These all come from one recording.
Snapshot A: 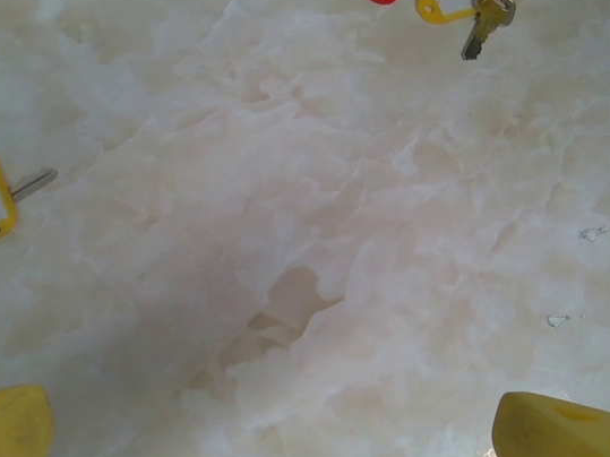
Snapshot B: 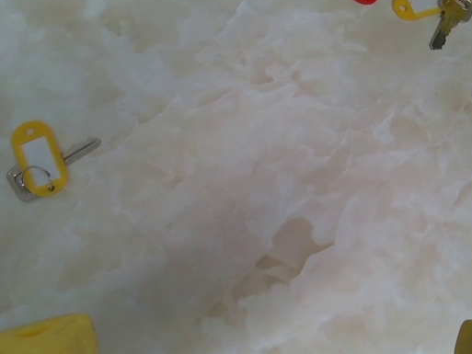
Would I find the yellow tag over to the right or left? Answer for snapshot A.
Right

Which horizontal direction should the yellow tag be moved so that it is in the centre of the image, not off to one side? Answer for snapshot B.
Left

